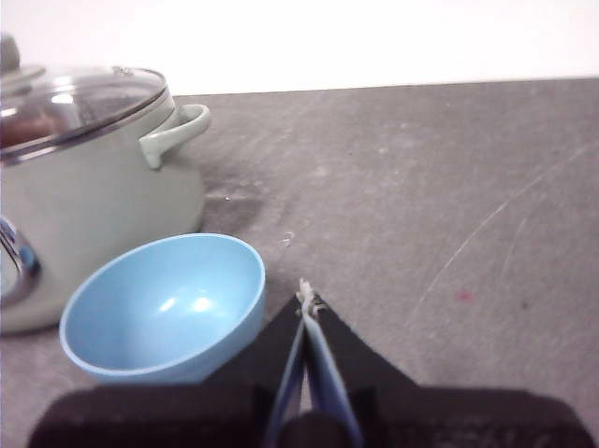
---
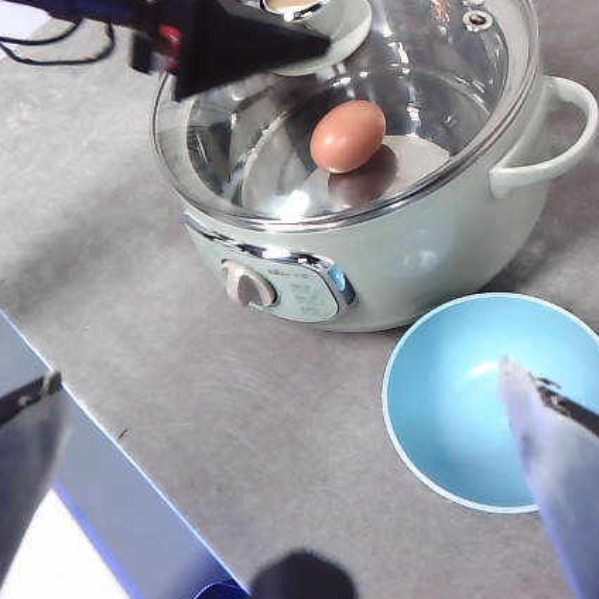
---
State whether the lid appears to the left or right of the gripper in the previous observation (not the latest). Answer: left
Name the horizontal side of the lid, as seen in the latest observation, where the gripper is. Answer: left
